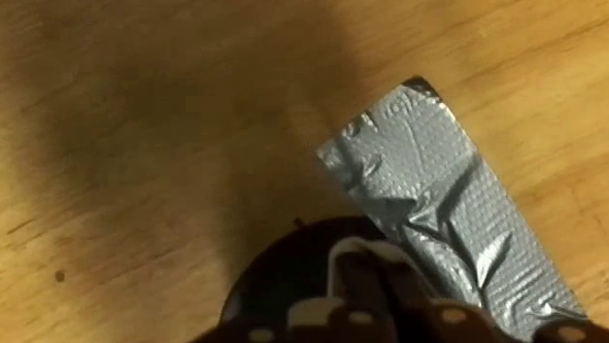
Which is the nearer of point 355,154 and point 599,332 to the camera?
point 599,332

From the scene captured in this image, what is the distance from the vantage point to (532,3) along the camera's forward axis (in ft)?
0.864

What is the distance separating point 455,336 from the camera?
12.4cm

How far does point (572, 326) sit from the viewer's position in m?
0.126

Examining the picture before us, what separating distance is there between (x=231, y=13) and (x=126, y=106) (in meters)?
0.050

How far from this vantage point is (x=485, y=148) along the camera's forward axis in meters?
0.272

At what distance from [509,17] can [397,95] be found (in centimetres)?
4.8

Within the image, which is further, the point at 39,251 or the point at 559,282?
the point at 559,282

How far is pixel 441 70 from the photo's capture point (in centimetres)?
26.4

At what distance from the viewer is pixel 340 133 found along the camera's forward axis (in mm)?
263

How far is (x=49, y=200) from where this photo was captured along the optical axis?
0.830ft

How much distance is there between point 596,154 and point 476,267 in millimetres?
61

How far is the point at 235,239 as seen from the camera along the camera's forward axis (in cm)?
26.6

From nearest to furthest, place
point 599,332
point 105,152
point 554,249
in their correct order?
1. point 599,332
2. point 105,152
3. point 554,249

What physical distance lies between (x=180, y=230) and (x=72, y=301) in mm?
50

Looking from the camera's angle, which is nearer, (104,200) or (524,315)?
(104,200)

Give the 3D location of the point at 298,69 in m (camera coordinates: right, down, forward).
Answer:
(-0.002, -0.036, 0.256)

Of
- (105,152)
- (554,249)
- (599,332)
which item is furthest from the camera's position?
(554,249)

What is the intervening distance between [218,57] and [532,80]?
0.115m

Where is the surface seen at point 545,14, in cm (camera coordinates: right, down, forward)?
(8.5, -5.6, 26.5)

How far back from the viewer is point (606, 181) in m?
0.282

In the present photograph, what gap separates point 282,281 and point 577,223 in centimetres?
11.7

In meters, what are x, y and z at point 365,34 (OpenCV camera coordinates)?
(0.021, -0.049, 0.257)
